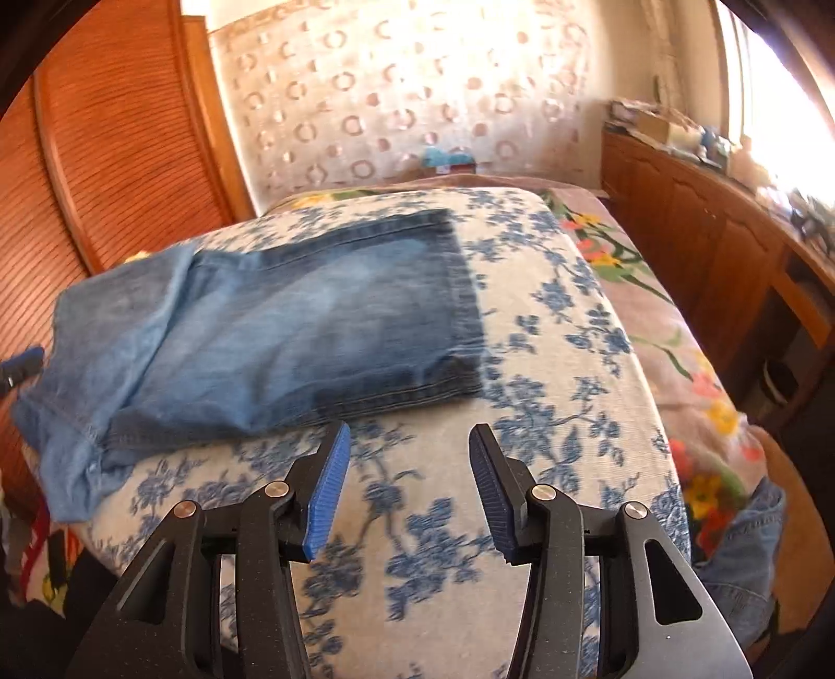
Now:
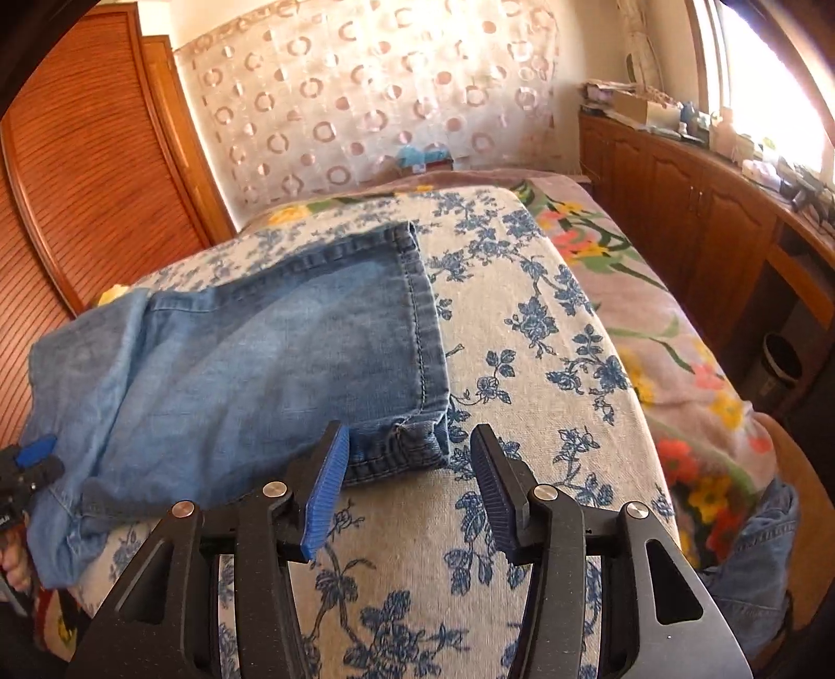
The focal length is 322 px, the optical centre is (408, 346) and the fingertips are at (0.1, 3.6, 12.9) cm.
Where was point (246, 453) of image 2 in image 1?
[298, 384]
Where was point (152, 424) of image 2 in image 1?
[200, 360]
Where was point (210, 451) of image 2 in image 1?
[262, 382]
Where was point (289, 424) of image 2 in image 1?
[343, 360]
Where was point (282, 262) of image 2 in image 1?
[332, 233]
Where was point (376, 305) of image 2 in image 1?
[420, 274]
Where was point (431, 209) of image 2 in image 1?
[464, 202]
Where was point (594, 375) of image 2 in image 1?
[603, 340]
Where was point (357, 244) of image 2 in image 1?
[402, 224]
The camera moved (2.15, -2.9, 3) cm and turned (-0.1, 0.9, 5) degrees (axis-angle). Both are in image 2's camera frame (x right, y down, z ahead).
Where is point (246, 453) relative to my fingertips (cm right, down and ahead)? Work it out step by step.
Same point in image 1: (298, 384)
Lens distortion: too large to triangulate
Depth ≈ 14.6 cm
Right of the camera ≈ -8.5 cm
Down from the camera ≈ 5.6 cm
From the fingertips = (right, down, depth) - fingertips = (-8.5, 5.6, 14.6) - (0.1, 3.6, 12.9) = (-8.6, 2.0, 1.7) cm
Would the fingertips close on that exact spot? no
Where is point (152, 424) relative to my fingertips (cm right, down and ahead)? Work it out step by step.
Same point in image 1: (200, 360)
Lens distortion: too large to triangulate
Depth ≈ 15.7 cm
Right of the camera ≈ -16.8 cm
Down from the camera ≈ 5.2 cm
From the fingertips = (right, down, depth) - fingertips = (-16.8, 5.2, 15.7) - (0.1, 3.6, 12.9) = (-16.9, 1.6, 2.8) cm
Would the fingertips close on that exact spot? no
